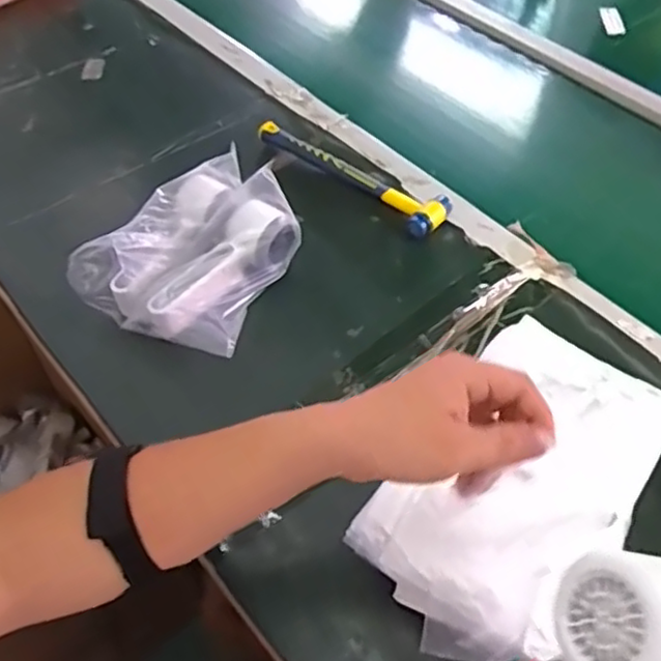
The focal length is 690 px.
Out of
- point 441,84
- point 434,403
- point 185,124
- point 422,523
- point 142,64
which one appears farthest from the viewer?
point 441,84

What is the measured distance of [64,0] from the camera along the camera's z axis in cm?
102.9

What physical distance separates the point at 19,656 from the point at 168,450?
2.434ft

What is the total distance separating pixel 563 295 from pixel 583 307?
22 mm

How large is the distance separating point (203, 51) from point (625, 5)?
873 millimetres

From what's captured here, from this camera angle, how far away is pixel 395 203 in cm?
73.0

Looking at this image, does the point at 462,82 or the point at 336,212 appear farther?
the point at 462,82

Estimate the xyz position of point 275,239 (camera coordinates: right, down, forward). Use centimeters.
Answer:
(-5.3, -8.7, 65.5)

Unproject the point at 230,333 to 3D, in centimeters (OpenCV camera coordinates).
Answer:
(-8.9, 0.2, 60.9)

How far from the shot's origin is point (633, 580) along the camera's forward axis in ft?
0.943

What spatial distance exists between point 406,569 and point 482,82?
225.7cm

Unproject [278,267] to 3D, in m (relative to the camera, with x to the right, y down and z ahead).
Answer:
(-0.051, -0.062, 0.675)

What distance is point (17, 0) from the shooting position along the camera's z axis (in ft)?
3.325

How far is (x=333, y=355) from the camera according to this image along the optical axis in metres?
0.626

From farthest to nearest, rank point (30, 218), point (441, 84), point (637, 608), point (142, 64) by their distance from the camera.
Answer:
point (441, 84), point (142, 64), point (30, 218), point (637, 608)

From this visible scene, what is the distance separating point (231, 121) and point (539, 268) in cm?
41.5

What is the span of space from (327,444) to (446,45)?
223.8 centimetres

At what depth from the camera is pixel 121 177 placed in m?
0.785

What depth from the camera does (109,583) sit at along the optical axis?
40.3cm

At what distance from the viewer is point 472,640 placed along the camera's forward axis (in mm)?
439

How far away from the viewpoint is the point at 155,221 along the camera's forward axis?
0.632 metres

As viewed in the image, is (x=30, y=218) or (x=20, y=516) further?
(x=30, y=218)
